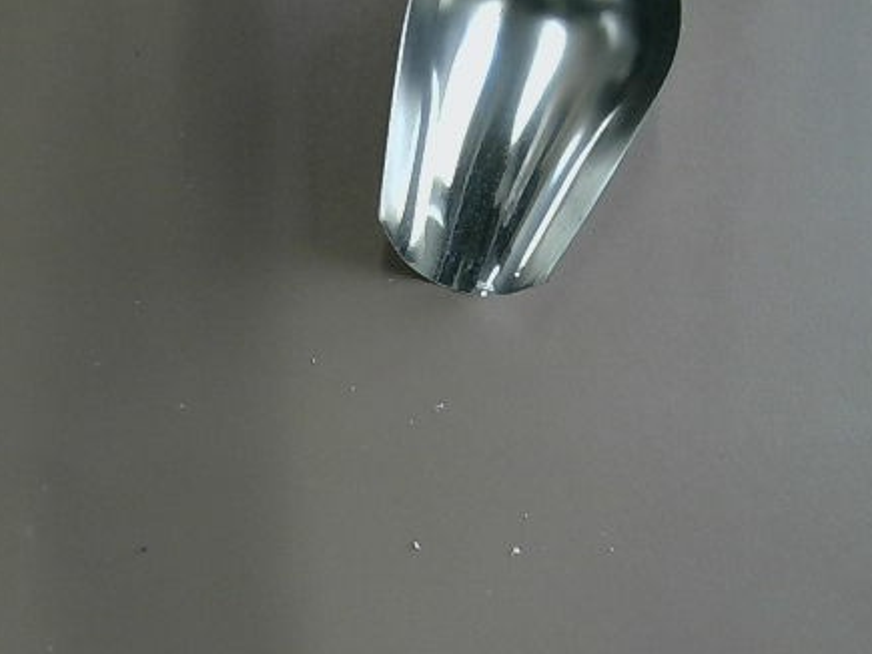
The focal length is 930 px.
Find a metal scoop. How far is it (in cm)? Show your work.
Pixel: (546, 1)
Opposite edges: (397, 69), (643, 113)
Span in pixels = √((643 - 397)² + (113 - 69)²) = 250 px
Actual span ≈ 9.1 cm
Distance from the camera = focal length · actual span / span in pixels = 930 · 9.1 / 250 = 33.9 cm
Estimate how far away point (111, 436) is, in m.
0.36
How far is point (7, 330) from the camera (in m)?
0.36
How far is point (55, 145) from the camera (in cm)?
36.1
